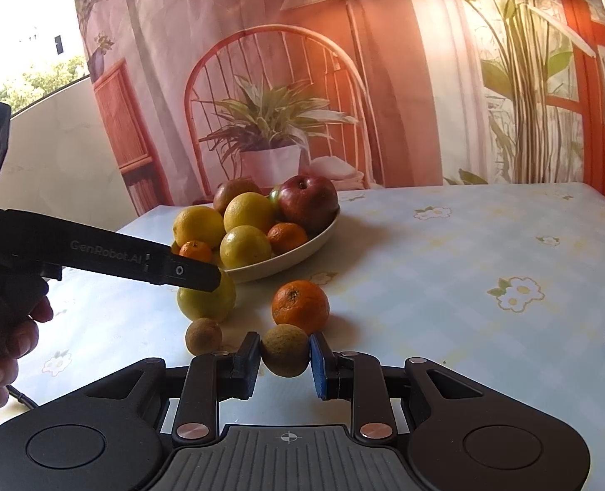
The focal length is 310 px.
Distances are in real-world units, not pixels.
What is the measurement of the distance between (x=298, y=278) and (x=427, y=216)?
0.556ft

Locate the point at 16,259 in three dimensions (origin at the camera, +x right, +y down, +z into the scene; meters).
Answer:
(-0.145, 0.004, 0.109)

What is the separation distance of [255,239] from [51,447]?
240mm

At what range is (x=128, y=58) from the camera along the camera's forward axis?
0.602m

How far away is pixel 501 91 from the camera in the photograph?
399 millimetres

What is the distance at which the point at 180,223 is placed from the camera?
0.336 metres

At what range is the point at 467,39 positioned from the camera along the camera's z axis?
37.7cm

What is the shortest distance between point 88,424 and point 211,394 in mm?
32

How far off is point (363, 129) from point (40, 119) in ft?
3.596

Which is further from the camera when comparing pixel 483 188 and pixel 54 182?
pixel 54 182

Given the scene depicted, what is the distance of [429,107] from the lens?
471 mm

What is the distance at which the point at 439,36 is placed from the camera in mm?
394

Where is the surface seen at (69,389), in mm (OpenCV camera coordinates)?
(-202, 123, 193)

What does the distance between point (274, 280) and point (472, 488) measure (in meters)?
0.258

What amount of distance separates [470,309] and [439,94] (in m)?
0.416

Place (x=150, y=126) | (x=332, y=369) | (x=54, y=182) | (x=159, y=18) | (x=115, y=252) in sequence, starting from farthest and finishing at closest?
(x=54, y=182)
(x=150, y=126)
(x=159, y=18)
(x=115, y=252)
(x=332, y=369)

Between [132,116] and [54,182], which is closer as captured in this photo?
[132,116]

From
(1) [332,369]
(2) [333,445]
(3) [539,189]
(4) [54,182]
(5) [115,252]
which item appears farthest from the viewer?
(4) [54,182]

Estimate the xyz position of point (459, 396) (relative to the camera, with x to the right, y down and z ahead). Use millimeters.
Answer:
(43, 40, 70)

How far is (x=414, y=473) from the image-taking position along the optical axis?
42 mm

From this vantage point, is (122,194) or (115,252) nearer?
(115,252)

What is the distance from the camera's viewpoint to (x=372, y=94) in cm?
49.2

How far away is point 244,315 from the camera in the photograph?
0.245m
